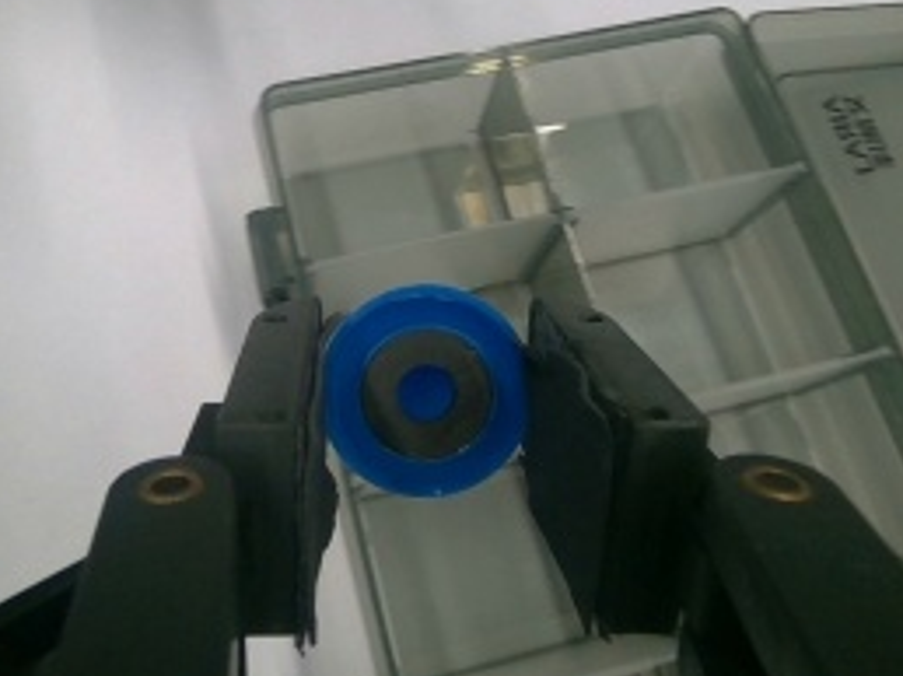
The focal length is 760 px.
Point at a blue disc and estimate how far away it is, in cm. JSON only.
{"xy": [414, 309], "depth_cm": 8.6}
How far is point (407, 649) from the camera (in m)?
0.19
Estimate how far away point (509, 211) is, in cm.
22.3
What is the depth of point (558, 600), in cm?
19.2
